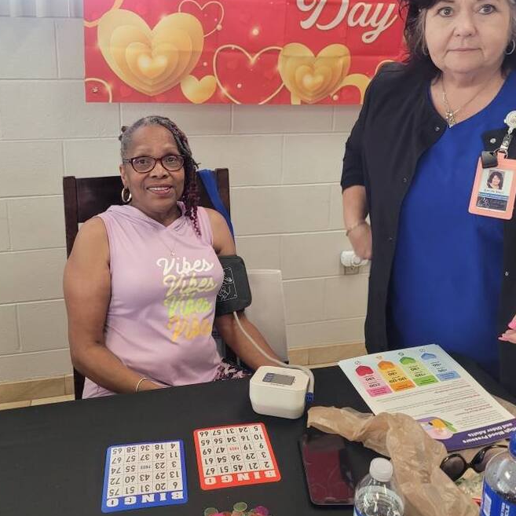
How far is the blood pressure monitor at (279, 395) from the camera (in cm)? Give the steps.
Opposite edges: (248, 392), (307, 392)
Physical span across the line of sight ≈ 10.7 cm
Span in the image = 307 - 248 = 59 px
Focal length ≈ 550 px
Distance from the camera = focal length · physical span / span in the image = 550 · 10.7 / 59 = 99.7 cm
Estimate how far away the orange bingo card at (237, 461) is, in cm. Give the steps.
Opposite edges: (196, 462), (274, 453)
Physical span across the line of sight ≈ 12.8 cm
Span in the image = √((274 - 196)² + (462 - 453)²) = 79 px
Distance from the camera = focal length · physical span / span in the image = 550 · 12.8 / 79 = 89.1 cm
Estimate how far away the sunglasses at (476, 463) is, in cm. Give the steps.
Opposite edges: (441, 463), (506, 447)
Physical span across the line of sight ≈ 10.7 cm
Span in the image = √((506 - 441)² + (463 - 447)²) = 67 px
Distance from the camera = focal length · physical span / span in the image = 550 · 10.7 / 67 = 87.8 cm
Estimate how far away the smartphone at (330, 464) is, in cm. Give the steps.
Opposite edges: (316, 430), (331, 507)
Physical span across the line of sight ≈ 12.5 cm
Span in the image = √((331 - 316)² + (507 - 430)²) = 78 px
Distance from the camera = focal length · physical span / span in the image = 550 · 12.5 / 78 = 88.1 cm
